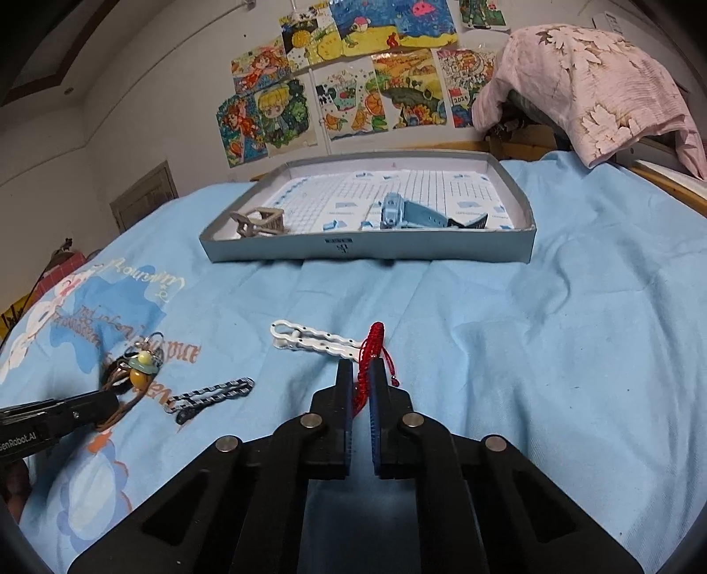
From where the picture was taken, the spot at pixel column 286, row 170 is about 44 cm away.
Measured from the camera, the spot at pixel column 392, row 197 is 23 cm away.
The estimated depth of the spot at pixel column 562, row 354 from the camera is 9 cm.
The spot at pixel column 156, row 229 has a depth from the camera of 34 cm.
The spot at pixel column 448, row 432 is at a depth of 7 cm.
